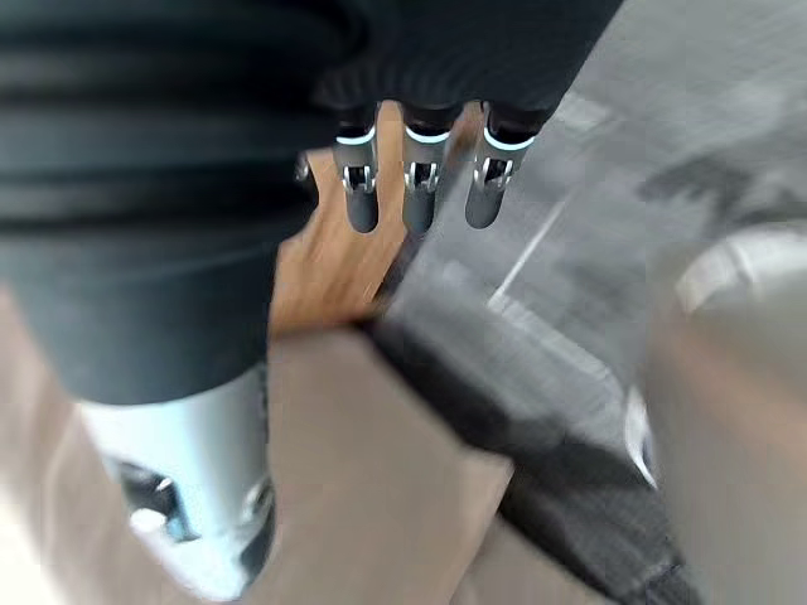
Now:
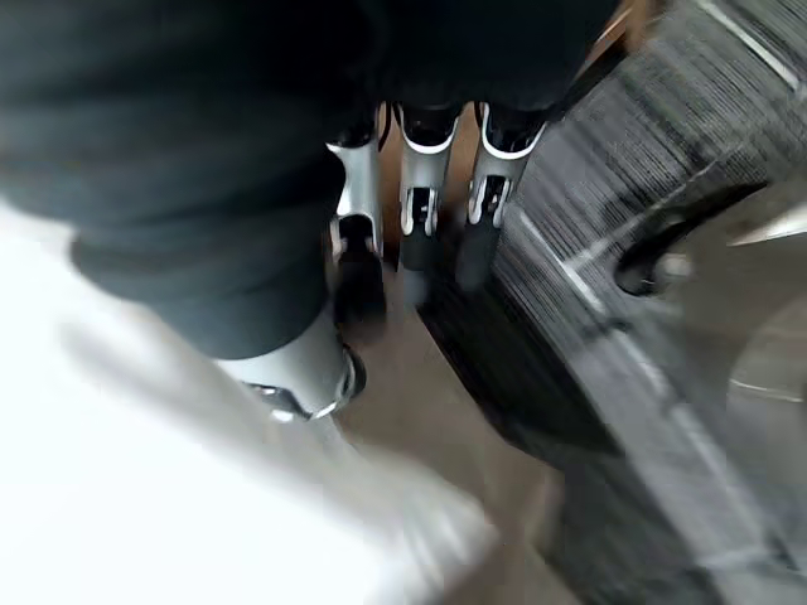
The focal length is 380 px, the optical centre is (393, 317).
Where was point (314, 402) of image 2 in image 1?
[212, 509]
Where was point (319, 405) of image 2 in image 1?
[221, 508]
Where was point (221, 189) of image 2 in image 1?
on the gripper
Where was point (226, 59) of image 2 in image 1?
on the gripper
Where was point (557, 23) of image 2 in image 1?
on the gripper
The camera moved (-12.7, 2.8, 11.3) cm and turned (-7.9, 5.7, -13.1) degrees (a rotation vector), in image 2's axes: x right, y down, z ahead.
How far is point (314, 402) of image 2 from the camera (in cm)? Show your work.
Match in image 1: (212, 509)
Lens distortion: small
Without the rotation = (212, 509) rotated by (7.9, -5.7, 13.1) degrees = (140, 407)
Parallax in x = 140 - 314 = -174 px
Pixels from centre = 140 - 393 = -253 px
Depth = (focal length · move right - pixels from centre · move ahead) / parallax = (380 · (-12.7) - (-253) · 11.3) / (-174) = (-4826 - (-2858.9)) / (-174) = -1967.1 / (-174) = 11.3 cm
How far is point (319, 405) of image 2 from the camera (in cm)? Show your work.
Match in image 1: (221, 508)
Lens distortion: small
Without the rotation = (221, 508) rotated by (7.9, -5.7, 13.1) degrees = (150, 408)
Parallax in x = 150 - 319 = -169 px
Pixels from centre = 150 - 393 = -243 px
Depth = (focal length · move right - pixels from centre · move ahead) / parallax = (380 · (-12.7) - (-243) · 11.3) / (-169) = (-4826 - (-2745.9)) / (-169) = -2080.1 / (-169) = 12.3 cm
